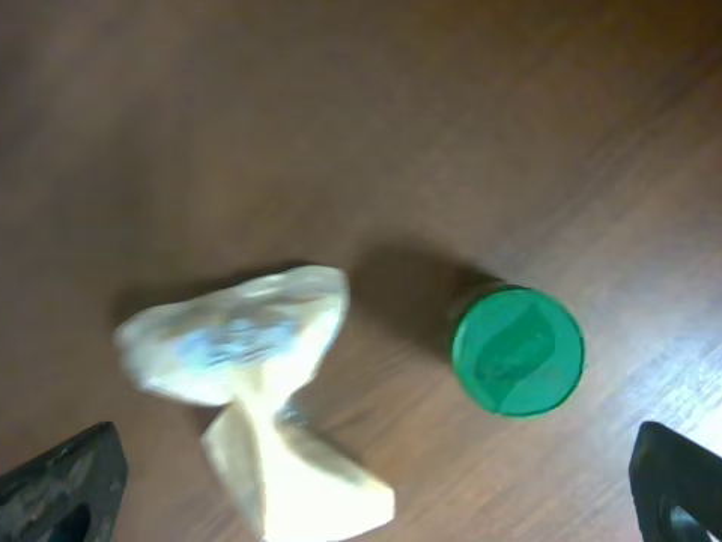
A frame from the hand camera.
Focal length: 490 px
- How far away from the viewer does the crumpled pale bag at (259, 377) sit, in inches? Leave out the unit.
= 10.5
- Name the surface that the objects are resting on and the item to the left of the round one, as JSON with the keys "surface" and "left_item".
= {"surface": "brown wooden surface", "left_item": "pale twisted wrapper"}
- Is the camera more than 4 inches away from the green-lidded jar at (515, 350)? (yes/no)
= yes
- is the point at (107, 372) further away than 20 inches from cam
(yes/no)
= no
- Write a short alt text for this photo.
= Twisted pale wrapper and round green-topped object on brown wood
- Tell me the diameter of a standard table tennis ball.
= A standard table tennis ball is 40 millimetres in diameter.
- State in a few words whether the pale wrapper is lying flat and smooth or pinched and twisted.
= Pinched and twisted
